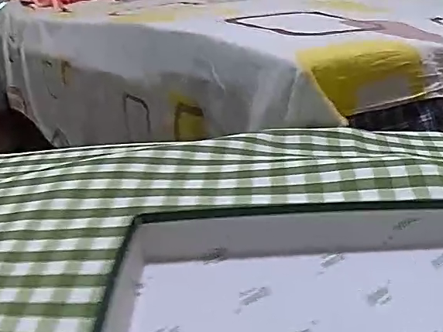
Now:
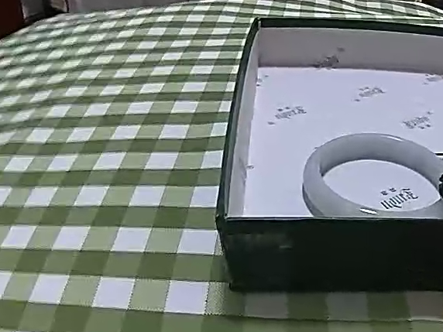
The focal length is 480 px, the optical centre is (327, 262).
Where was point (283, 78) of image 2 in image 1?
[166, 281]
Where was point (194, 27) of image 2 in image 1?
[96, 198]
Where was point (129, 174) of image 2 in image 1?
out of view
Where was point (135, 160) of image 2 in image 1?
out of view
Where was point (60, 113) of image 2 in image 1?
out of view
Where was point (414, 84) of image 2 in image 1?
[306, 275]
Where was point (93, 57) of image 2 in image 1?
out of view
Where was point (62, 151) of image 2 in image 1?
out of view
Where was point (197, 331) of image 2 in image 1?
out of view
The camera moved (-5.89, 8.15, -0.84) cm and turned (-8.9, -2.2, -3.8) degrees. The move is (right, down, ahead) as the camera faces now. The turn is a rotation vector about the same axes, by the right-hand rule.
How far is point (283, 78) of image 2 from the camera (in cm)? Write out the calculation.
Same point in image 1: (166, 281)
Lens distortion: too large to triangulate
Depth ≈ 29.5 cm
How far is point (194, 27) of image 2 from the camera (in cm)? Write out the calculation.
Same point in image 1: (96, 198)
Lens distortion: too large to triangulate
Depth ≈ 37.1 cm
